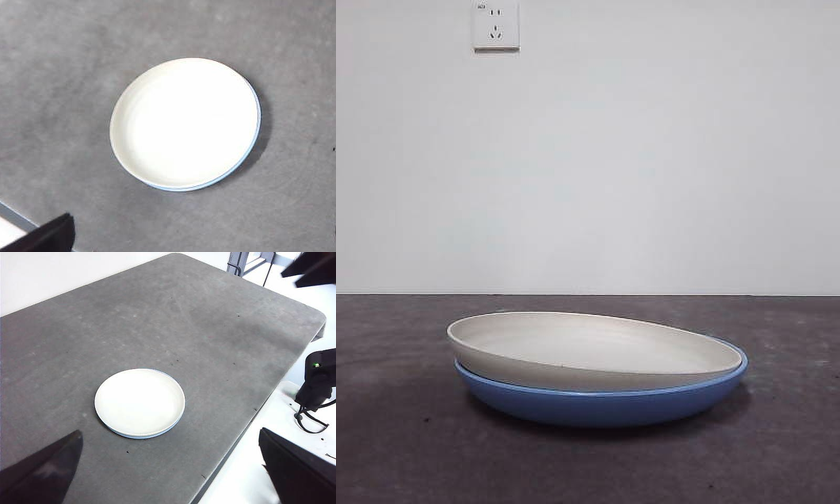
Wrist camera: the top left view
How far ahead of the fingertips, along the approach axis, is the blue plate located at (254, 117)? 33.9 cm
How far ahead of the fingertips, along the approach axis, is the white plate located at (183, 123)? 37.0 cm
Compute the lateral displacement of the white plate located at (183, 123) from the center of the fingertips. left by 3.0 cm
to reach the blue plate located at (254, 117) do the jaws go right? yes
